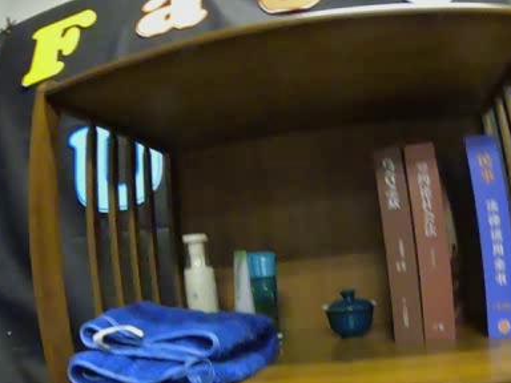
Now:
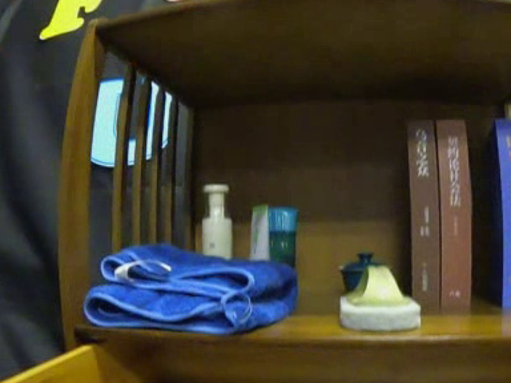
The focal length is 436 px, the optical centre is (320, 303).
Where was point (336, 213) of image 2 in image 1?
[318, 248]
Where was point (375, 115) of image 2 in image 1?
[349, 142]
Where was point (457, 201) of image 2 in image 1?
[432, 231]
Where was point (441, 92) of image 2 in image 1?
[414, 109]
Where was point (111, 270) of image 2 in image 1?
[89, 337]
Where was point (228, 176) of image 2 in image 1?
[208, 221]
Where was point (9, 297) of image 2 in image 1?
[25, 344]
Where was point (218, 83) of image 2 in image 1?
[188, 127]
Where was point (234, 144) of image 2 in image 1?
[212, 186]
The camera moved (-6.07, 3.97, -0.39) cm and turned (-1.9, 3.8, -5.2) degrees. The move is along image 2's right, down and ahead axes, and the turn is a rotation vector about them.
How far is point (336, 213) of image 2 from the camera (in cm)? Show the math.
Match in image 1: (318, 248)
Lens distortion: too large to triangulate
Depth by eye ≈ 67.5 cm
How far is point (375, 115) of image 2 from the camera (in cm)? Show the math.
Match in image 1: (349, 142)
Lens distortion: too large to triangulate
Depth by eye ≈ 64.9 cm
